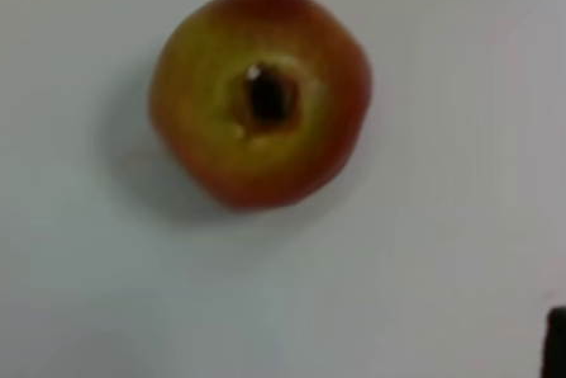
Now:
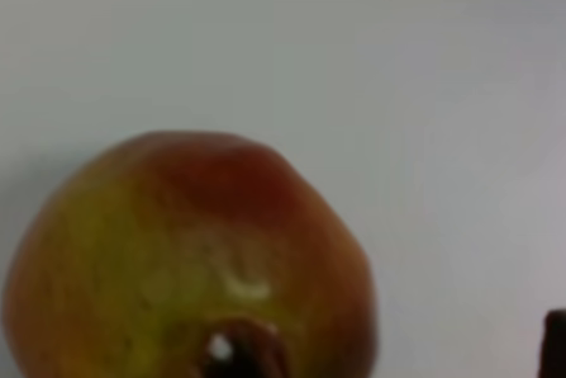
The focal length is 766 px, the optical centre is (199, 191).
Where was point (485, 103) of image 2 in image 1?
[473, 5]
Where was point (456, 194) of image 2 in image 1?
[460, 68]
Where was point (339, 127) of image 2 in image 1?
[374, 39]
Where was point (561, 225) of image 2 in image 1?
[536, 76]
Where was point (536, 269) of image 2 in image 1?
[521, 108]
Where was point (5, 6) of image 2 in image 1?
[151, 4]
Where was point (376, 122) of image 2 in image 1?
[399, 31]
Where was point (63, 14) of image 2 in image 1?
[187, 2]
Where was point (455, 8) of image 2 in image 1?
out of view
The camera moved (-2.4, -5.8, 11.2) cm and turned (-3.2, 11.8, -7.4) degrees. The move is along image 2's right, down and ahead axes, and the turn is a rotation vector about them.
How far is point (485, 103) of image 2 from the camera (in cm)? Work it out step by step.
Match in image 1: (473, 5)
Lens distortion: small
With the camera's turn undone = (473, 5) rotated by (3.2, -11.8, 7.4) degrees = (331, -4)
Shift in x = 331 - 485 = -154 px
Pixels from centre = 331 - 199 = 132 px
Depth = (focal length × move right - pixels from centre × move ahead) / shift = (766 × (-2.4) - 132 × 11.2) / (-154) = (-1838.4 - 1478.4) / (-154) = -3316.8 / (-154) = 21.5 cm
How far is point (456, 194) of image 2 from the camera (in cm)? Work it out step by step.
Match in image 1: (460, 68)
Lens distortion: small
With the camera's turn undone = (460, 68) rotated by (3.2, -11.8, 7.4) degrees = (311, 54)
Shift in x = 311 - 456 = -145 px
Pixels from centre = 311 - 199 = 112 px
Depth = (focal length × move right - pixels from centre × move ahead) / shift = (766 × (-2.4) - 112 × 11.2) / (-145) = (-1838.4 - 1254.4) / (-145) = -3092.8 / (-145) = 21.3 cm
